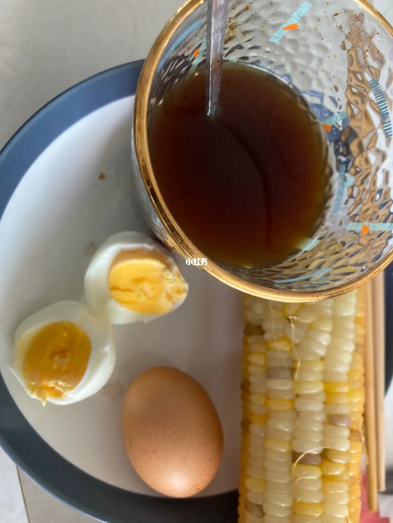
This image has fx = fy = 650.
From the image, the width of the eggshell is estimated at 4.0 cm.
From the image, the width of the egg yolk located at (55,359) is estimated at 2.6 cm.
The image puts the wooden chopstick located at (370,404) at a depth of 28.1 cm.
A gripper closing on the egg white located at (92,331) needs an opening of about 4.2 cm.
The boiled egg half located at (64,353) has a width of 4.0 cm.
